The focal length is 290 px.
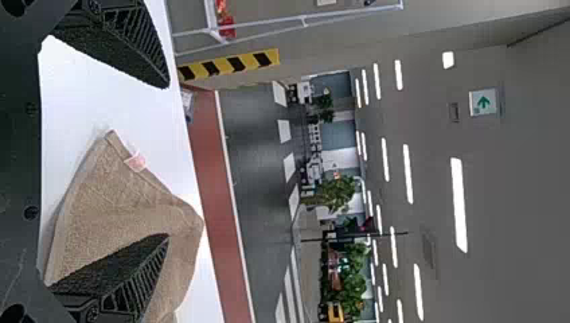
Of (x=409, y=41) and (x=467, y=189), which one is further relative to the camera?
(x=467, y=189)

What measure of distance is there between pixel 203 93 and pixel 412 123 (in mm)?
4289

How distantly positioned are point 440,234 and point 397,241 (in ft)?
10.67

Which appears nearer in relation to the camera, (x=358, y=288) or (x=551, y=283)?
(x=551, y=283)

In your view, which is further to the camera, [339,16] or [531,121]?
[531,121]

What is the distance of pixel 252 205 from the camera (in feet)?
12.50

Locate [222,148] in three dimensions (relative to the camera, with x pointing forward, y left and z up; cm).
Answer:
(300.2, 64.5, 11.8)

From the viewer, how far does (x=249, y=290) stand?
3274 millimetres

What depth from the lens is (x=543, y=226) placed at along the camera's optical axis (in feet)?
7.77

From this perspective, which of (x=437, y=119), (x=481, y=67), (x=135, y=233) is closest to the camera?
(x=135, y=233)

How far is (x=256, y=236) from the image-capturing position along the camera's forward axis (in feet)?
12.51

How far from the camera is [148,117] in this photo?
16.91 inches

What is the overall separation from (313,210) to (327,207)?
1.391 ft

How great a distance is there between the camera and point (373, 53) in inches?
87.35

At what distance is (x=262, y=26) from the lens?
6.439ft

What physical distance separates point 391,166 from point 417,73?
3.35 meters

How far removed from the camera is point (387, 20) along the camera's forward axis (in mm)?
1853

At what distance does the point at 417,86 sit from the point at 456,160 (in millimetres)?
1815

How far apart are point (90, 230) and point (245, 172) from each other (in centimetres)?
343.7

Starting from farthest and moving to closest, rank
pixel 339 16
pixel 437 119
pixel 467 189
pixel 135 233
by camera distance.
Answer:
pixel 437 119 → pixel 467 189 → pixel 339 16 → pixel 135 233

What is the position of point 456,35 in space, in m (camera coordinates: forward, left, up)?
(2.013, -1.195, 0.869)

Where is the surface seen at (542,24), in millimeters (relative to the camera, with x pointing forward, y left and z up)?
(1961, -1746, 919)

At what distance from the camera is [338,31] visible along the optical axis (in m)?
1.91
